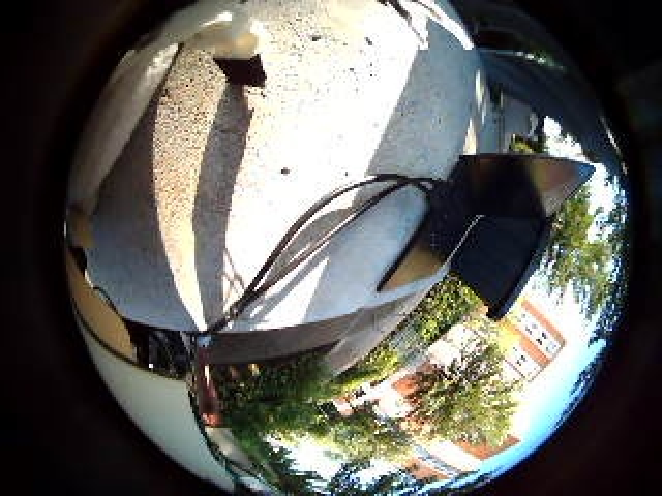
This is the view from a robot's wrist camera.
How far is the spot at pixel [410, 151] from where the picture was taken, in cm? The camera is 13.2 cm from the spot at pixel [410, 151].
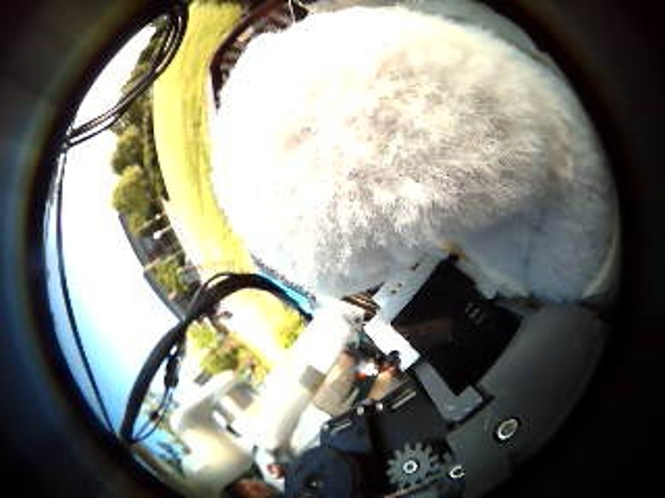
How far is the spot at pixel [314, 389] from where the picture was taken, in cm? The camera is 21.6 cm from the spot at pixel [314, 389].
